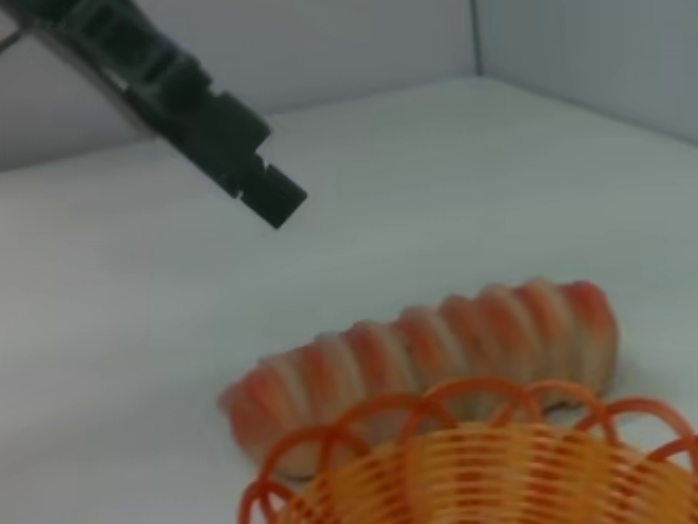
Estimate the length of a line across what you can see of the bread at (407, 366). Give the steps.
True span ≈ 14.4 cm
Endpoints: (218, 404), (617, 326)
Apparent span = sqrt((617 - 218)^2 + (404 - 326)^2) = 407 px
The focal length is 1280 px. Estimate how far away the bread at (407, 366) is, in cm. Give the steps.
Depth = focal length * true span / apparent span = 1280 * 14.4 / 407 = 45.3 cm
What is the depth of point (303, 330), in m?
0.56
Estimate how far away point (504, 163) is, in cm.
76.1
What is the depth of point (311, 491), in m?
0.37
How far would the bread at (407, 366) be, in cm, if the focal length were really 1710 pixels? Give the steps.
Depth = focal length * true span / apparent span = 1710 * 14.4 / 407 = 60.5 cm
